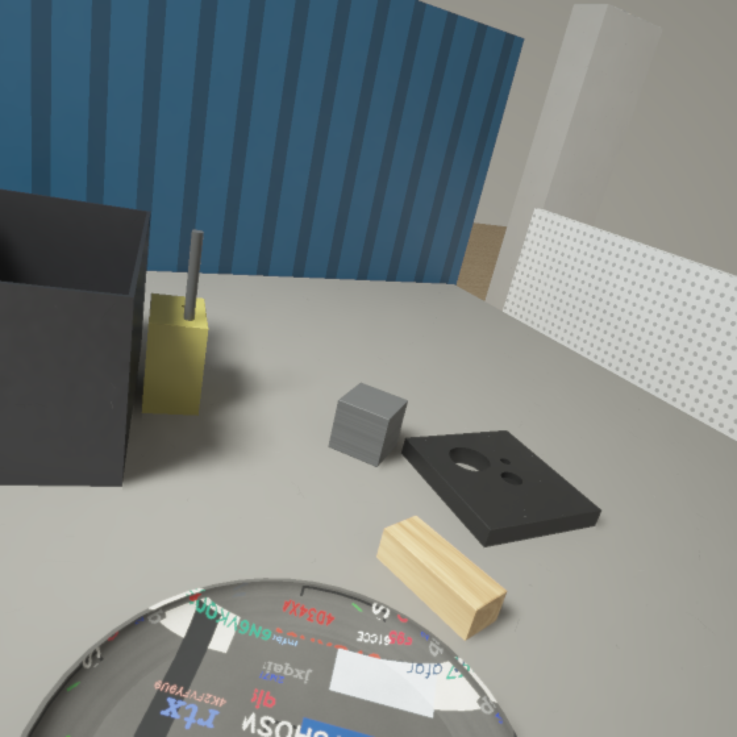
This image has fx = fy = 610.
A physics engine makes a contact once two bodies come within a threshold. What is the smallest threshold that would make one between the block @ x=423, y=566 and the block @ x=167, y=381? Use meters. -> 0.191 m
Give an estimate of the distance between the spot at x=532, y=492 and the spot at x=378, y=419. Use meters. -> 0.125 m
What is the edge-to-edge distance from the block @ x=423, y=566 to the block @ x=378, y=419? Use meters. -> 0.085 m
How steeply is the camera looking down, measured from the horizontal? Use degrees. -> 23 degrees
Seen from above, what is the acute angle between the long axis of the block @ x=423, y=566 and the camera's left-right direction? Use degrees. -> 49 degrees
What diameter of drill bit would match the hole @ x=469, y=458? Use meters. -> 0.033 m
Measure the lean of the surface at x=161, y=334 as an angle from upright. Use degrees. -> 0 degrees
